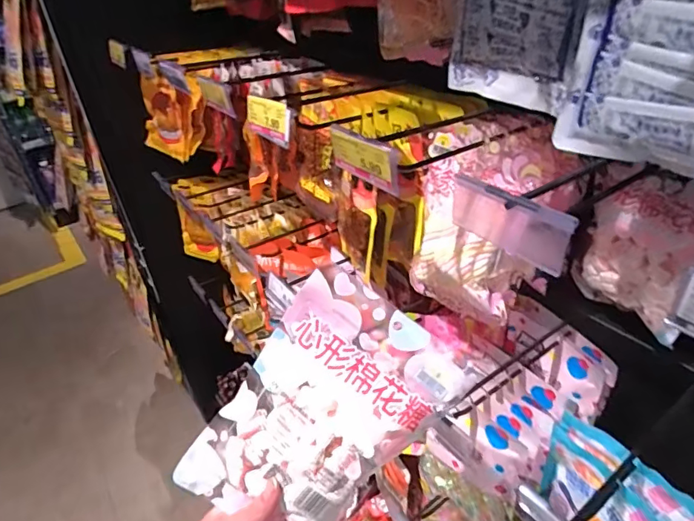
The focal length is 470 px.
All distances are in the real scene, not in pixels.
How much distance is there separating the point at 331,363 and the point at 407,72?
0.77 metres

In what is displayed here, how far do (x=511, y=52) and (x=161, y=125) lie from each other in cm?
81.4

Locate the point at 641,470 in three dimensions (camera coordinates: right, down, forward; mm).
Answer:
(320, 228, 508)

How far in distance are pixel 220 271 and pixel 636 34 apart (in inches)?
42.74

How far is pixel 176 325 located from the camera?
4.401ft

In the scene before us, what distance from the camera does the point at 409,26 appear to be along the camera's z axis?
629 mm

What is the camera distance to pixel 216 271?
1255 mm

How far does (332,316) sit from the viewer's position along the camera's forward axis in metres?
0.39

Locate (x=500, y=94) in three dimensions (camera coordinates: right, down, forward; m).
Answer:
(0.170, -0.184, 0.517)

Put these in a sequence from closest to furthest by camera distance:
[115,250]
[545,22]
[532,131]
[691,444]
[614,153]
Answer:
[614,153] → [545,22] → [532,131] → [691,444] → [115,250]

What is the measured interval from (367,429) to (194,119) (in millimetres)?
843

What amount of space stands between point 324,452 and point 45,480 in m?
1.62

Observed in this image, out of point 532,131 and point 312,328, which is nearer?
point 312,328

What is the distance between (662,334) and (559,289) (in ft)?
0.48

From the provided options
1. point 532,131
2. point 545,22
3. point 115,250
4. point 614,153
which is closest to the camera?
point 614,153

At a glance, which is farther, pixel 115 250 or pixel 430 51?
pixel 115 250

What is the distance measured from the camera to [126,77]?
1.01m

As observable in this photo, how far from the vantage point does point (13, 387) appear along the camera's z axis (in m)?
1.76

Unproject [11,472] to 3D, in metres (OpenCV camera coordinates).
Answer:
(-1.107, 0.701, 1.544)

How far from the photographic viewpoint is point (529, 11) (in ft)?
1.45

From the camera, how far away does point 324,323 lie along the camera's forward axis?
398 mm

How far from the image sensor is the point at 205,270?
126.1 cm

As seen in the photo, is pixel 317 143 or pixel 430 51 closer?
pixel 430 51
